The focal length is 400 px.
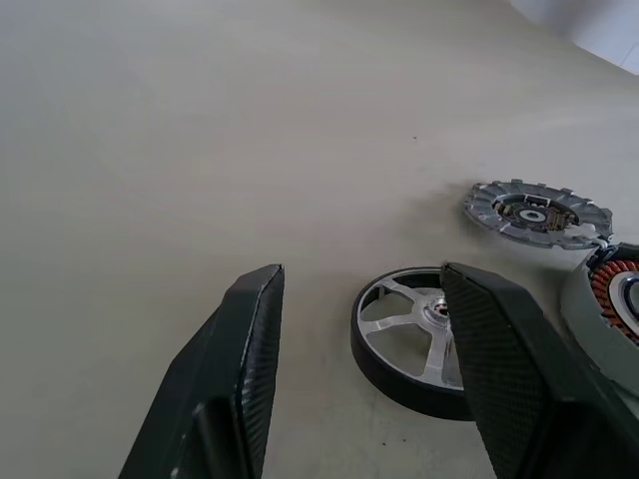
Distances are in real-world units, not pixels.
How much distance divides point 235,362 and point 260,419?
1.5cm

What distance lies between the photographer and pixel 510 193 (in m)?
0.280

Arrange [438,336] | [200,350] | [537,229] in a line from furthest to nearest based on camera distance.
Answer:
[537,229] > [438,336] > [200,350]

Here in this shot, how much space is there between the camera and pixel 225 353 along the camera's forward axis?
0.065m

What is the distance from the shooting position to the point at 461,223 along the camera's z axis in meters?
0.268

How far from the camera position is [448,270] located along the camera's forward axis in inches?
4.11

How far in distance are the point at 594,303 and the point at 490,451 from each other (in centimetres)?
15.7

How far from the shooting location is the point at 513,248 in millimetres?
260

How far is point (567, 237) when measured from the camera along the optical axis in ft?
0.749

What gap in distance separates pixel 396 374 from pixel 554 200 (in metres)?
0.197

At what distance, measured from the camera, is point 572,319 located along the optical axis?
0.675 ft

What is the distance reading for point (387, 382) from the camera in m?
0.153

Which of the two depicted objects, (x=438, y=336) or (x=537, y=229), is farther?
(x=537, y=229)

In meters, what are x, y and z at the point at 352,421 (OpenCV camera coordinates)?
(0.014, 0.076, 0.163)

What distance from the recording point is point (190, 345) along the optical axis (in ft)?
0.224

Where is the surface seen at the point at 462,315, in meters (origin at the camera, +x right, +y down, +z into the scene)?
(0.034, 0.018, 0.092)

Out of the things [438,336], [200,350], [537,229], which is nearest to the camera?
[200,350]

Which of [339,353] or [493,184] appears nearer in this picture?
[339,353]

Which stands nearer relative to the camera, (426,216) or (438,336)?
(438,336)

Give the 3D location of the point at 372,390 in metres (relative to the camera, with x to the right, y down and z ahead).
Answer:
(0.024, 0.067, 0.174)

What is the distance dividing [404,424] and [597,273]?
14.3cm

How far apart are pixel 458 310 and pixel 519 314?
0.025 metres

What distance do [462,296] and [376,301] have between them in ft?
0.378
